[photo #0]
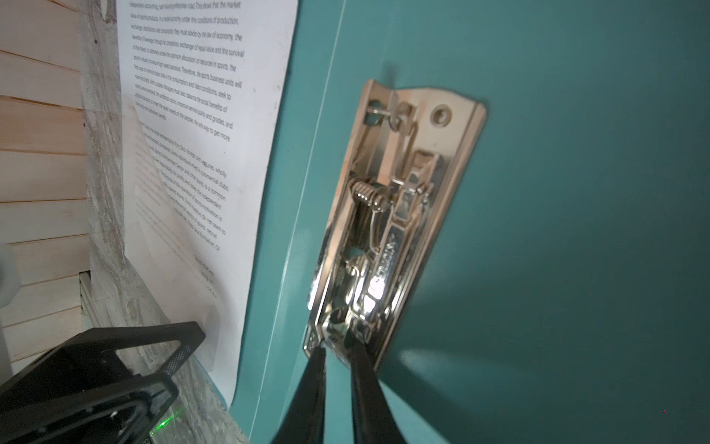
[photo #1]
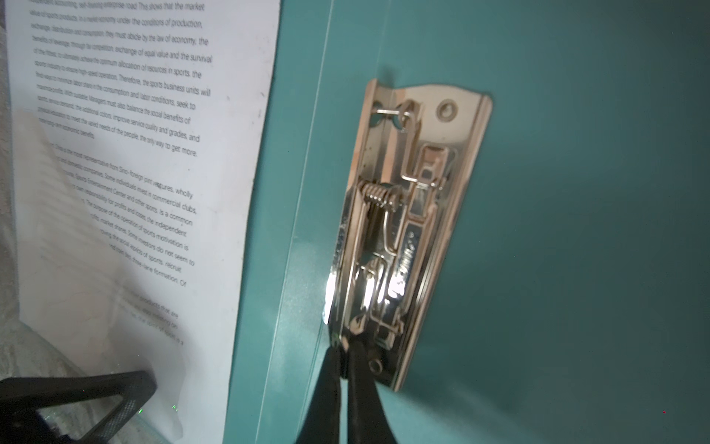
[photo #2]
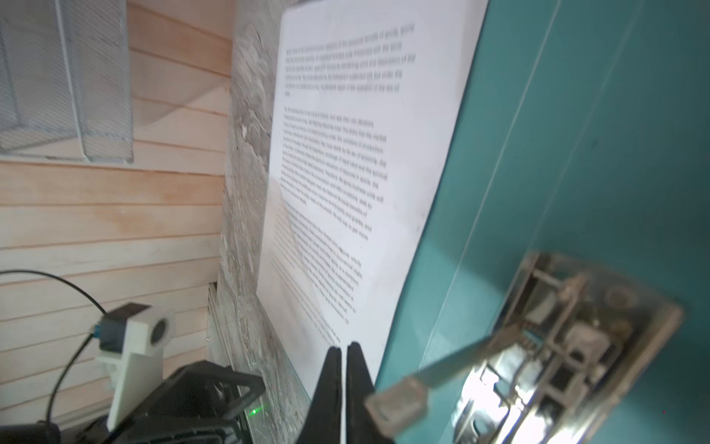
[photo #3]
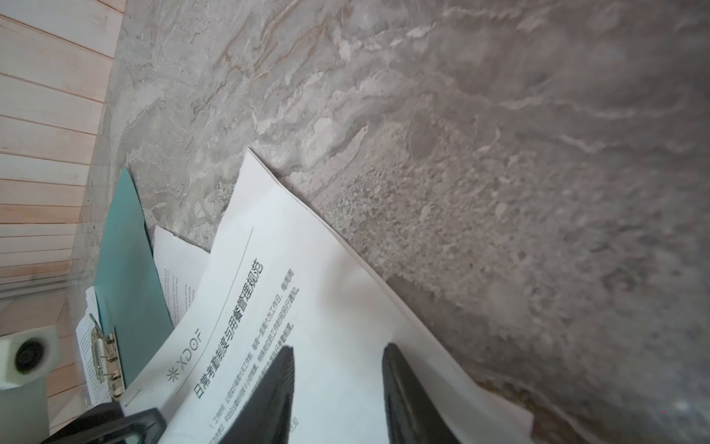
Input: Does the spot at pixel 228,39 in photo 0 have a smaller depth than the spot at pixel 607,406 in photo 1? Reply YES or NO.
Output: NO
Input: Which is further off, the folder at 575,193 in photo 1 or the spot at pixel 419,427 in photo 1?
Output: The spot at pixel 419,427 in photo 1
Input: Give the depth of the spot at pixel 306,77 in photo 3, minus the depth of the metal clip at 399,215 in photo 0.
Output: 1.6 in
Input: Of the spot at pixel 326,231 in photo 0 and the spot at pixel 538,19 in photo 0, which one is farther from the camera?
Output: The spot at pixel 326,231 in photo 0
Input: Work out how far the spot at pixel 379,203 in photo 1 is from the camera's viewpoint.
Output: Approximately 3.2 in
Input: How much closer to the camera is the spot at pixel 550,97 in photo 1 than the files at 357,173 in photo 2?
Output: 3.7 in
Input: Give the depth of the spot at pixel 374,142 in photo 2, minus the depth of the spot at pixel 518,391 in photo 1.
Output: 2.7 in
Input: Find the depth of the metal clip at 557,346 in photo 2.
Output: Approximately 3.1 in
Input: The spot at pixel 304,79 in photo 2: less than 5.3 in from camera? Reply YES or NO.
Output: NO
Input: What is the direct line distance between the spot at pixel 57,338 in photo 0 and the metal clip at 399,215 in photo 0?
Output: Approximately 28.4 in
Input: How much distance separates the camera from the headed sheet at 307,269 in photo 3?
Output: Approximately 4.7 in
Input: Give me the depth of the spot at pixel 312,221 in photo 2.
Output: Approximately 8.4 in
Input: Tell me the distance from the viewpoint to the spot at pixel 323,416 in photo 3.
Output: Approximately 4.4 in
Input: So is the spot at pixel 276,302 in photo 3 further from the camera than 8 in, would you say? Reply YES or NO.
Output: NO
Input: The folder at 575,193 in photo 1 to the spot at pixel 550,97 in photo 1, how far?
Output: Approximately 1.0 in
